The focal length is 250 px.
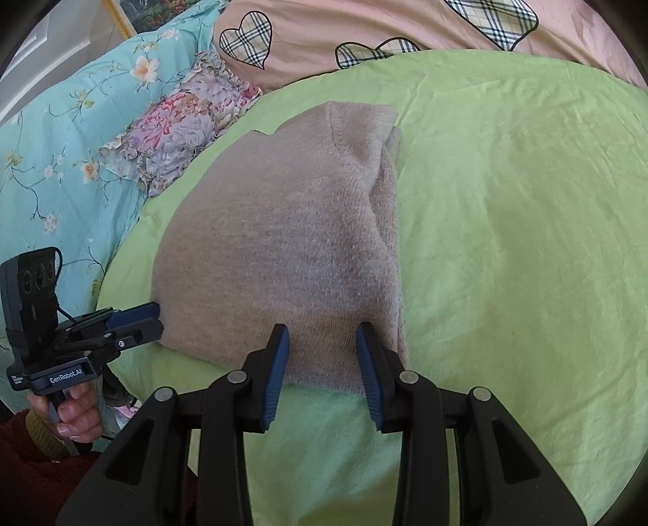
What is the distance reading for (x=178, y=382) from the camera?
0.161 m

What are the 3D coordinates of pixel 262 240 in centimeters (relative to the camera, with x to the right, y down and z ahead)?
(-3.6, -1.8, 14.9)

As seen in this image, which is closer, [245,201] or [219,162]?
[245,201]

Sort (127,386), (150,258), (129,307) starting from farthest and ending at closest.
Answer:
(150,258) > (129,307) > (127,386)

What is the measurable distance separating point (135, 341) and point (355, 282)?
173 millimetres

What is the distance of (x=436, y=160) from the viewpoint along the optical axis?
207 millimetres

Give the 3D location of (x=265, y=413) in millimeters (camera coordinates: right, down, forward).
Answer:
(-17, 44, 66)

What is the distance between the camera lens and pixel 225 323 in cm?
14.8

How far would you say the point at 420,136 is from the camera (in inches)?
9.32

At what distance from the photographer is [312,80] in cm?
47.8

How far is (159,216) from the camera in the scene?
16.02 inches

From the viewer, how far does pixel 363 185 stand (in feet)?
0.453

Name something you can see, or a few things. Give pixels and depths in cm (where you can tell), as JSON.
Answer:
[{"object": "turquoise flowered cover", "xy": [61, 142]}, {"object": "floral pillow", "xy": [178, 126], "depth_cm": 48.8}]

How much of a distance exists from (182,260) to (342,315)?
0.465ft

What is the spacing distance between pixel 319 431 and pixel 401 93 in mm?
426

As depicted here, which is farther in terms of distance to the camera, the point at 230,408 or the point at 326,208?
the point at 326,208

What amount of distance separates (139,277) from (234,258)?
25.2 centimetres

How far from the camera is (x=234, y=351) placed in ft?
0.458
